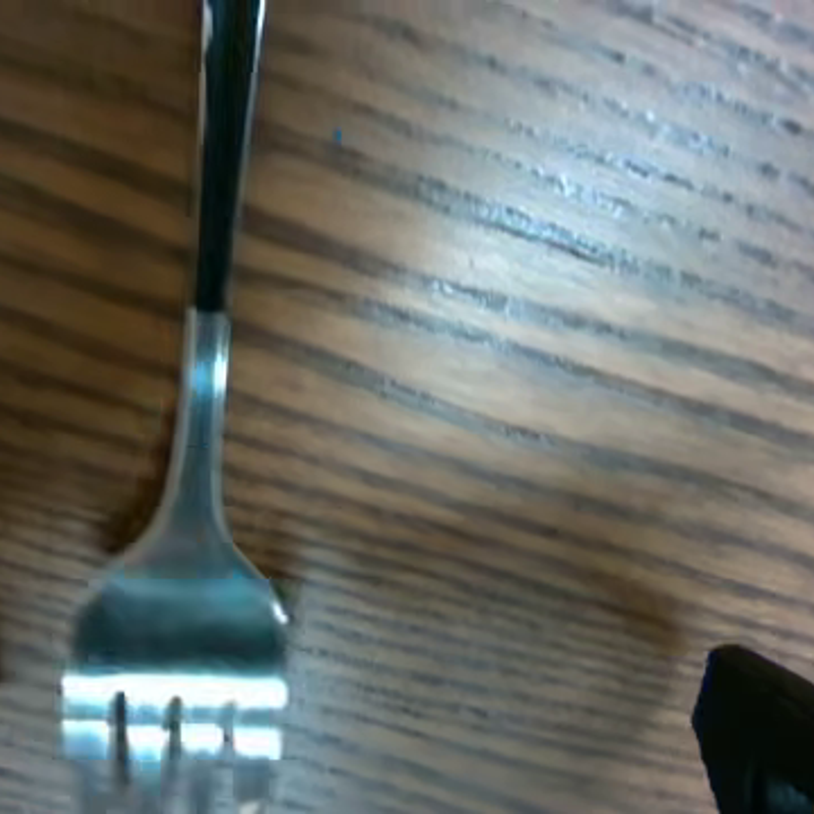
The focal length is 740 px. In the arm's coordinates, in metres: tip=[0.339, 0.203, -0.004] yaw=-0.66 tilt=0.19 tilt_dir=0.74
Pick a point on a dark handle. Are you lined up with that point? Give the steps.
Dark handle: pixel (220, 204)
Going straight down, the gripper lands at: (336, 649)
Gap right in the image ≈ -0.013 m
Gap up in the image ≈ 0.058 m
Image right, in the arm's axes = (cos(yaw), sin(yaw)) = (cos(-0.66), sin(-0.66)) = (0.790, -0.613)
Image up, in the arm's axes = (-sin(yaw), cos(yaw)) = (0.613, 0.790)
Move = gap right × image right + gap up × image up = -0.013 × (0.790, -0.613) + 0.058 × (0.613, 0.790) = (0.025, 0.054) m
Target = tip + move = (0.339, 0.203) + (0.025, 0.054) = (0.364, 0.257) m
Distance to move = √(0.025² + 0.054²) = 0.060 m
Lined up (within 0.02 m)? 0.060 ≥ 0.02, so no
